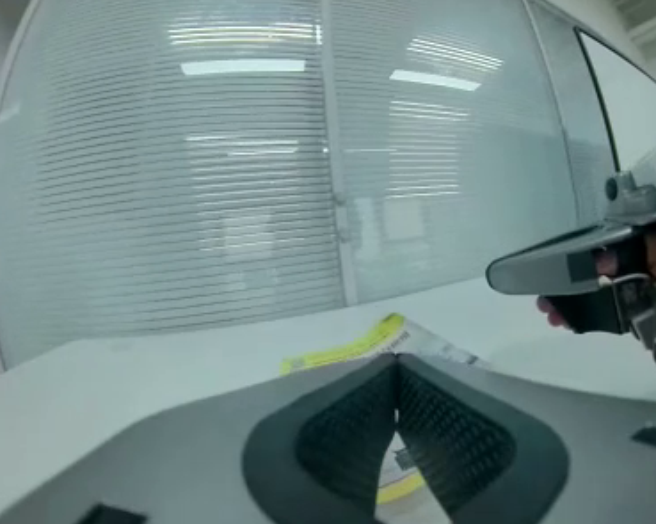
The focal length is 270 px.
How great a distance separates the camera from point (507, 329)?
0.369m

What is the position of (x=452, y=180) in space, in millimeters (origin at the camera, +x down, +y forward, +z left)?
(-247, 729, -375)

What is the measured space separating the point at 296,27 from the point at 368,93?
303mm

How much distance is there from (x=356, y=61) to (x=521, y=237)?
81.6 centimetres

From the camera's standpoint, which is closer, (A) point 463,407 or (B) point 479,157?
(A) point 463,407

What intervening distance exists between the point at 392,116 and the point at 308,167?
293 millimetres

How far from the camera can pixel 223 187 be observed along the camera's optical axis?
0.641 meters

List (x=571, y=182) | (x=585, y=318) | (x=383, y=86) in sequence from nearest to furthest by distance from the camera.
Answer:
(x=585, y=318) < (x=383, y=86) < (x=571, y=182)

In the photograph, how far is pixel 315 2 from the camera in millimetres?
617

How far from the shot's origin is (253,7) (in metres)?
0.594

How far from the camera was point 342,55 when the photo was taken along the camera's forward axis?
649 millimetres

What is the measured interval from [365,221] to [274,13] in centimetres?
68.6

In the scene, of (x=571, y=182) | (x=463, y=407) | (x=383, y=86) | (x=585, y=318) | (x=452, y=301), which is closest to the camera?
(x=463, y=407)

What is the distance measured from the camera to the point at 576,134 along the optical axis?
2.648 ft

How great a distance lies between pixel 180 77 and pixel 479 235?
986 millimetres

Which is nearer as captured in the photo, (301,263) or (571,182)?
(301,263)

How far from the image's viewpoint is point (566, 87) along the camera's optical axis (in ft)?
2.565

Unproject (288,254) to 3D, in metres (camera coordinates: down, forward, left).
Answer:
(-0.017, 0.683, 0.098)

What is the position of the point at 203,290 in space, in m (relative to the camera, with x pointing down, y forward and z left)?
(0.072, 0.652, 0.301)

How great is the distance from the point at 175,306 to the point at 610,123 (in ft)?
4.281

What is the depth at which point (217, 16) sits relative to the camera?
582 mm

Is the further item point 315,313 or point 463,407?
point 315,313

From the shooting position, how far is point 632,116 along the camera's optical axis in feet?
1.516
